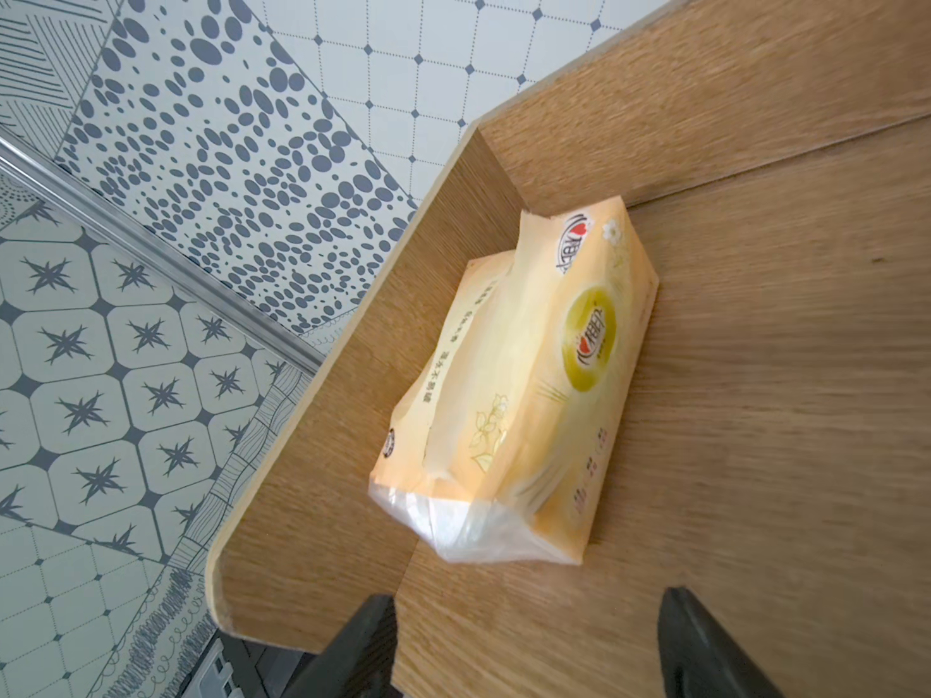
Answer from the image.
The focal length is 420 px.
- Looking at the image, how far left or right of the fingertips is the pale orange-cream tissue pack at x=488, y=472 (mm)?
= 12 to the left
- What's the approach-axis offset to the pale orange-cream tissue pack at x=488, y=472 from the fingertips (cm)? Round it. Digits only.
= 5
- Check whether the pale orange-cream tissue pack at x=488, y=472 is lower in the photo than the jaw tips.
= no
